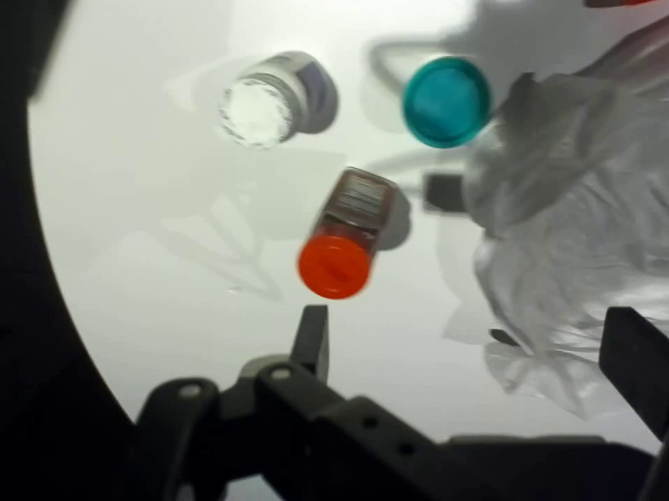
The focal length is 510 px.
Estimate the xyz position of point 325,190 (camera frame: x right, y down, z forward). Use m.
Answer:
(-0.006, -0.047, 0.397)

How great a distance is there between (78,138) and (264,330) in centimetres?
22.3

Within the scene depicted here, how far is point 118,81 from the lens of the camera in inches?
15.28

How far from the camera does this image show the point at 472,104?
28.8 cm

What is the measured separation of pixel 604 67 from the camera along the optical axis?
30.1cm

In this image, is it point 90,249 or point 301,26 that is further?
point 90,249

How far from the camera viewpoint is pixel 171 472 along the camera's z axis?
0.285ft

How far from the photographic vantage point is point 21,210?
4.850 feet

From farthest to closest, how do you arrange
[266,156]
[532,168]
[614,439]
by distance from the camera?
[614,439], [266,156], [532,168]

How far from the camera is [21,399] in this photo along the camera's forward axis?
1.653m

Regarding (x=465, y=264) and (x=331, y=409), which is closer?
(x=331, y=409)

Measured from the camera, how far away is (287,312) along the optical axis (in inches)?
18.37

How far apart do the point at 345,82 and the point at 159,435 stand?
0.298 metres

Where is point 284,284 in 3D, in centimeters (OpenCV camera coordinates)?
(-4.3, 3.0, 45.2)

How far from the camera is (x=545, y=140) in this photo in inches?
11.17

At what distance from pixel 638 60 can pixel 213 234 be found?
0.331 m

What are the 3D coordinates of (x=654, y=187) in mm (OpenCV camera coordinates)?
(219, -43, 336)

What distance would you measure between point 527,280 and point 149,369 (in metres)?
0.386

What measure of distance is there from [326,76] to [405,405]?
1.042 ft

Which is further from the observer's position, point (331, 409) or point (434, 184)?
point (434, 184)

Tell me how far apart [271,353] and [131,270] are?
149 mm

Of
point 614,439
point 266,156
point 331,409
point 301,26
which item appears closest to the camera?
point 331,409

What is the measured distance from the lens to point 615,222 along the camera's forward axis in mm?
352
